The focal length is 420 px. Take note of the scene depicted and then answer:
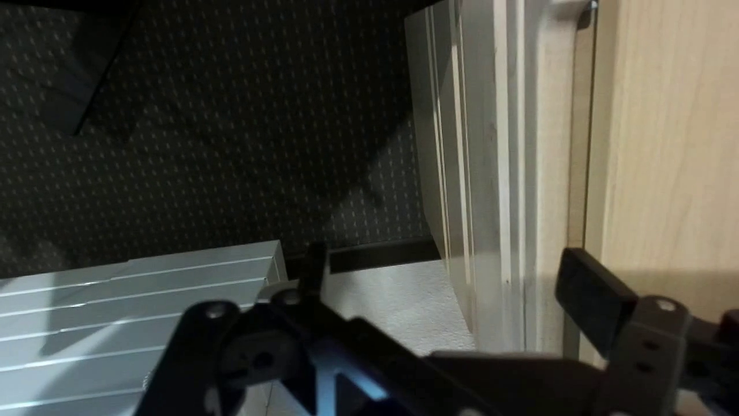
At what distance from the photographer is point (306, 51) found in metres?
0.890

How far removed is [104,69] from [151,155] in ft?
0.640

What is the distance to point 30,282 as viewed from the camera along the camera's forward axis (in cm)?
83.4

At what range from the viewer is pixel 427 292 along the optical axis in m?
0.879

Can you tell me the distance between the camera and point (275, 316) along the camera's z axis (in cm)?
11.0

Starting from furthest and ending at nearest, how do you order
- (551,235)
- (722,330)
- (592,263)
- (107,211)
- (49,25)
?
1. (107,211)
2. (49,25)
3. (551,235)
4. (592,263)
5. (722,330)

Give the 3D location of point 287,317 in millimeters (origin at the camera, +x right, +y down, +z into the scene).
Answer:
(-21, 27, 108)

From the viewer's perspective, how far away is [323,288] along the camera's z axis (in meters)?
0.126

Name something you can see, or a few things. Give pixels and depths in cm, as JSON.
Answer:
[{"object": "top shelf", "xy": [552, 190], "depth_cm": 24.8}]

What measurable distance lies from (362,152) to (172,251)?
537 millimetres

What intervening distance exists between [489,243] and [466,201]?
3.31 inches

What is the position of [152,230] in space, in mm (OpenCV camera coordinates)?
(-533, 50, 1037)

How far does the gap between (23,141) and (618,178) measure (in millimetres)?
1166

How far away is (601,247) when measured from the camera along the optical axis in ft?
0.744

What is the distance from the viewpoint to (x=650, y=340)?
0.094m

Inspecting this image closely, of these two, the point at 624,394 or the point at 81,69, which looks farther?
the point at 81,69

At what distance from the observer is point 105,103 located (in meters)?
0.920

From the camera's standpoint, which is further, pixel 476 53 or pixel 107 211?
pixel 107 211
